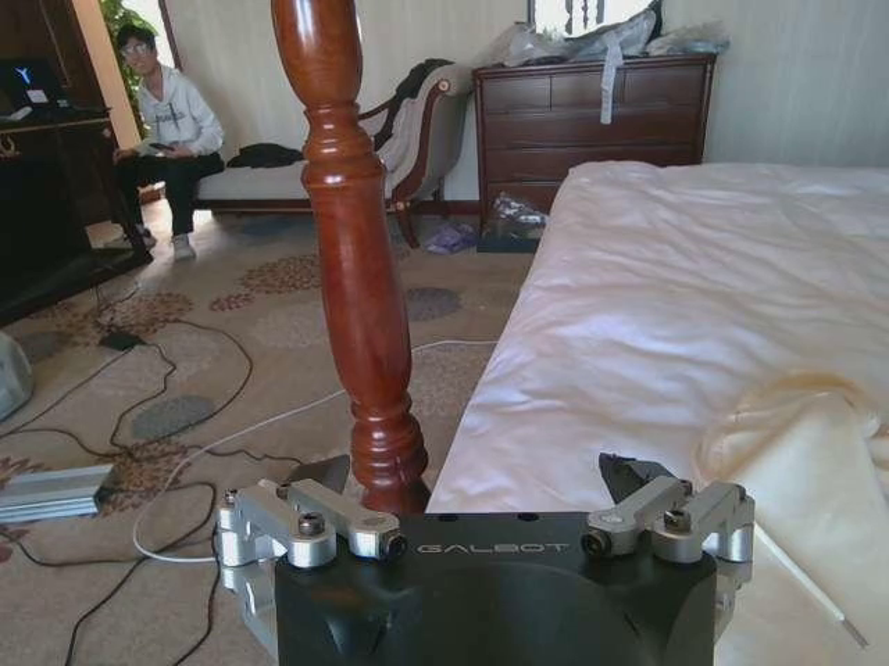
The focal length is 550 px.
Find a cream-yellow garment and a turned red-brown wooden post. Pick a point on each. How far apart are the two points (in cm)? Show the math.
Cream-yellow garment: at (813, 489), depth ≈ 37.3 cm
Turned red-brown wooden post: at (320, 45), depth ≈ 49.7 cm
Offset across the image ≈ 52.3 cm
Depth offset = 49.7 − 37.3 = 12.4 cm
Straight-line distance = √(offset across the image² + depth offset²) = √(52.3² + 12.4²) = 53.7 cm
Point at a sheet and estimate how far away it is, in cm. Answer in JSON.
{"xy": [686, 285], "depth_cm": 73.7}
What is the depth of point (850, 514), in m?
0.369
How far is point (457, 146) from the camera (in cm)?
329.8
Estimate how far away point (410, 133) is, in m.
2.785
